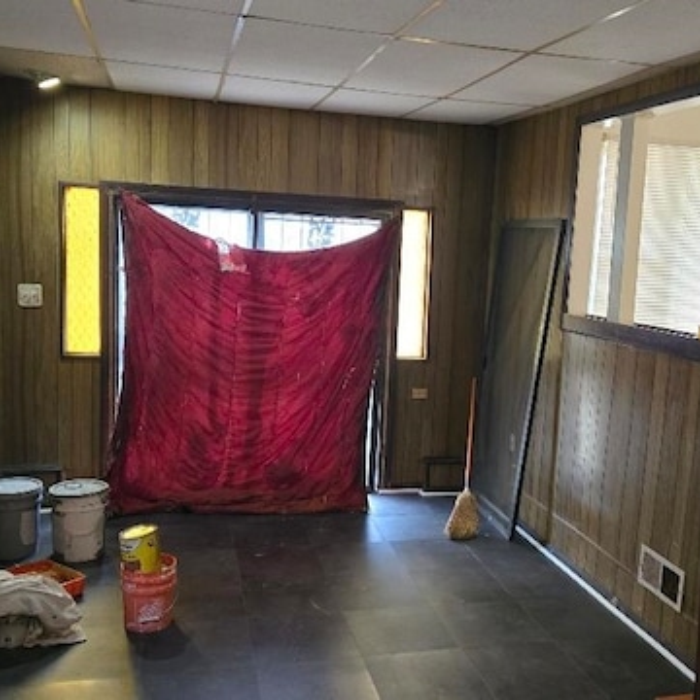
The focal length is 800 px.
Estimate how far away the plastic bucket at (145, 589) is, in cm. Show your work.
Edges: (161, 553), (161, 631)
Actual span ≈ 32.2 cm
Span in the image = 631 - 553 = 78 px
Distance from the camera = focal length × actual span / span in the image = 800 × 32.2 / 78 = 330.3 cm
